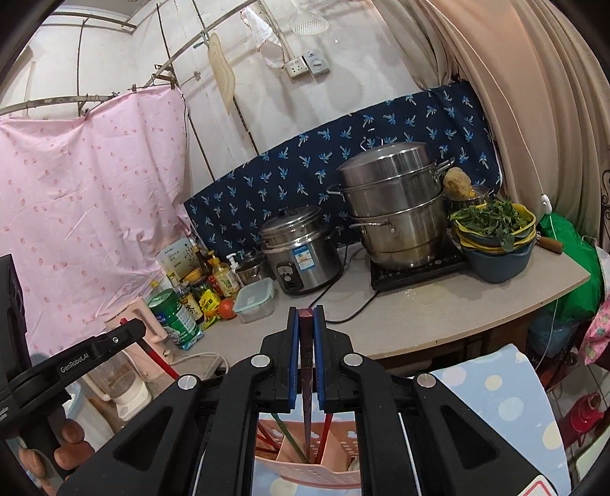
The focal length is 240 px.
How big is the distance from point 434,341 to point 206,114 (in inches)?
52.07

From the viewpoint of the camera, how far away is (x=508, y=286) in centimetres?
41.5

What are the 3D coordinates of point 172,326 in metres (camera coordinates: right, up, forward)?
(-0.469, -0.245, 0.703)

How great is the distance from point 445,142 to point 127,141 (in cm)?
133.4

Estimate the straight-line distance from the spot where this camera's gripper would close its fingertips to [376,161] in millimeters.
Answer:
476

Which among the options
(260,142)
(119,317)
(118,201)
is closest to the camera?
(119,317)

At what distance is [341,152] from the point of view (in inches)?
33.18

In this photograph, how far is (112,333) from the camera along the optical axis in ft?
0.445

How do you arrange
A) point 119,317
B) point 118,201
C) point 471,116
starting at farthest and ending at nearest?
point 118,201 > point 471,116 > point 119,317

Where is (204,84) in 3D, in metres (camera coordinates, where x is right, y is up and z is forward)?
(-0.534, 0.900, 0.906)

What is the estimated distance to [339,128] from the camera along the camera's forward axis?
0.802m

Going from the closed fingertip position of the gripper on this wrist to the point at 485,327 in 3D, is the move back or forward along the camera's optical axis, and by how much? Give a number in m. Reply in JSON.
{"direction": "forward", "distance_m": 0.241}

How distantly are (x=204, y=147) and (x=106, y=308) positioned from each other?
90.2 centimetres

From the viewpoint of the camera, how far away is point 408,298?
568mm

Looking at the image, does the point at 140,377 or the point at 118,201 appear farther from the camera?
the point at 118,201

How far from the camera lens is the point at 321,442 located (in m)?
0.225

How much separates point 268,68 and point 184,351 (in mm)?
1254

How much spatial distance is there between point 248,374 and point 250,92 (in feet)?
3.912

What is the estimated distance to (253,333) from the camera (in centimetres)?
70.4

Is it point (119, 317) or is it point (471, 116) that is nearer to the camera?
point (119, 317)

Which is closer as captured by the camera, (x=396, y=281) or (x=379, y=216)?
(x=379, y=216)

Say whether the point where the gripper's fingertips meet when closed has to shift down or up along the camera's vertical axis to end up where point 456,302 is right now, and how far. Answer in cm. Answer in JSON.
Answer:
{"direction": "down", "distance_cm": 7.2}

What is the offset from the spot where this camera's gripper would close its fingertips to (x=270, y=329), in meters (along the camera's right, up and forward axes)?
(-0.112, -0.187, 0.562)

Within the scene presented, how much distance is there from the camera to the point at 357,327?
555 mm

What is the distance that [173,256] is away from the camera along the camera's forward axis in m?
0.996

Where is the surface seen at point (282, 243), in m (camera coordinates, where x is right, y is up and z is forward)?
(-0.077, 0.040, 0.750)

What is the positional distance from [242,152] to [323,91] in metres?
0.480
